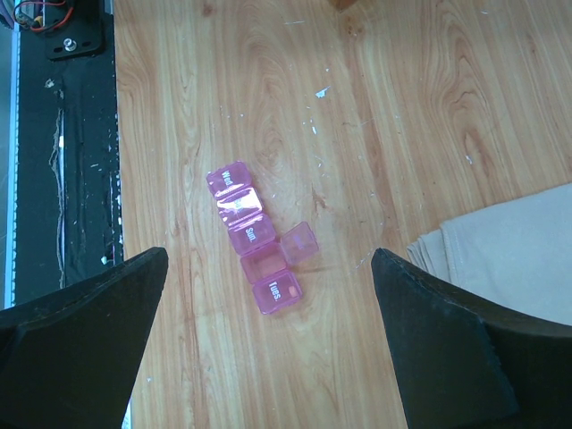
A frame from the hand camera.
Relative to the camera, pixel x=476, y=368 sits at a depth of 0.071m.
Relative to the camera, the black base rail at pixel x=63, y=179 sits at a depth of 0.371m.
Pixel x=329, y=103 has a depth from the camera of 0.359m.
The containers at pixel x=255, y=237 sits 0.315m from the camera.
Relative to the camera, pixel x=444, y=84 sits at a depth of 0.350m.
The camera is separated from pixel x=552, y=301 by 0.272m.
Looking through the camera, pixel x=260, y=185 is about 0.349m away.
